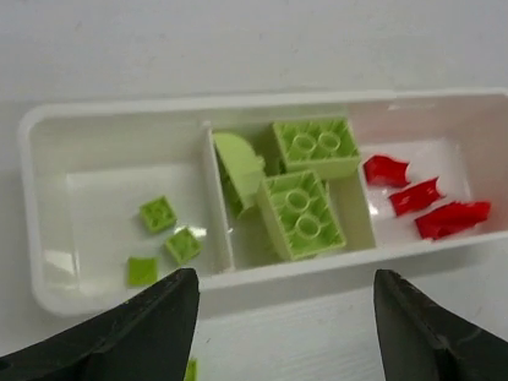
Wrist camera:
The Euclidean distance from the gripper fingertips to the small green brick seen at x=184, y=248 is 0.140 metres.
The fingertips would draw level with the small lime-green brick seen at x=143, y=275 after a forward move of 0.065 metres.
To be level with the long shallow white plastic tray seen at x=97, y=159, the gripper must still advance 0.122 metres.
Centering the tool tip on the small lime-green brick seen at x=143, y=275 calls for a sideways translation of 0.087 metres left.
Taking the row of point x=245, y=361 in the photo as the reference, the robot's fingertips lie above it.
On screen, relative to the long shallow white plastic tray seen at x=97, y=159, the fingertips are lower.
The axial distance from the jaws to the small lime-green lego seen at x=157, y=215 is 0.095 metres.
